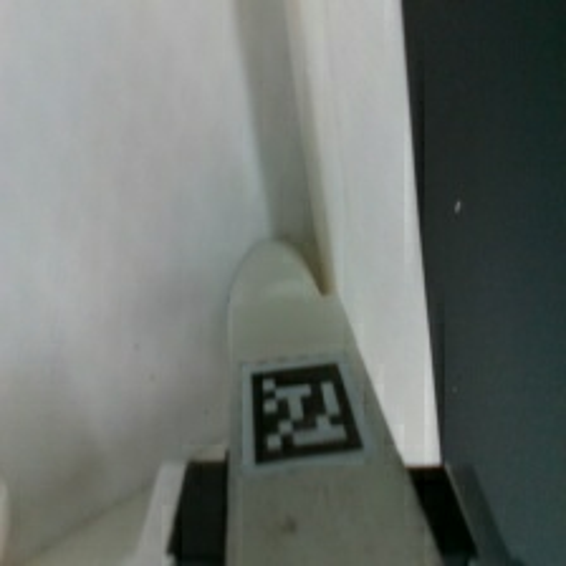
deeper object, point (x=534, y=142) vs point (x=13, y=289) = point (x=534, y=142)
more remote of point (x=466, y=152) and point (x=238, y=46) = point (x=466, y=152)
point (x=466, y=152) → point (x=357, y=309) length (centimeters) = 6.3
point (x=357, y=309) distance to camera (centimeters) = 12.2
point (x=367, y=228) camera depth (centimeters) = 11.8
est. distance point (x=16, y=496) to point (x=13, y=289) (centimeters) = 4.4
